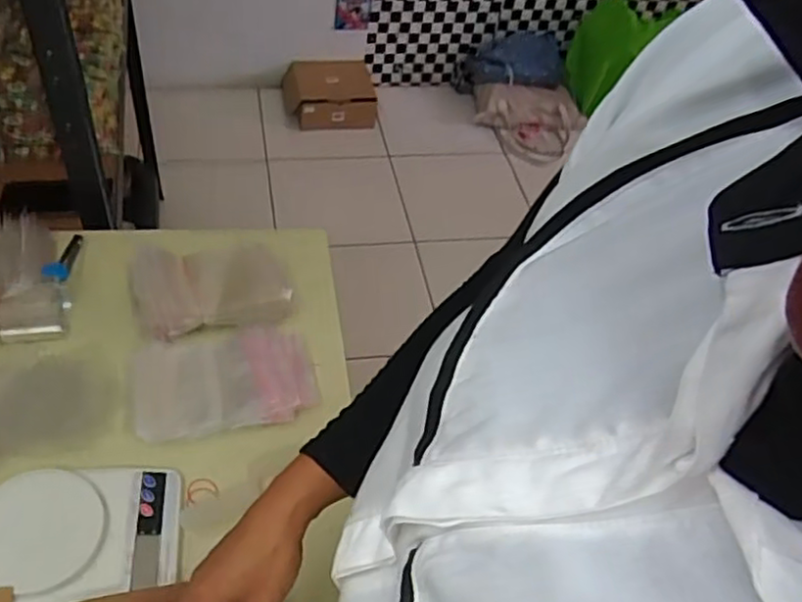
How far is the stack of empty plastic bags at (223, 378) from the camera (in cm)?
74.1
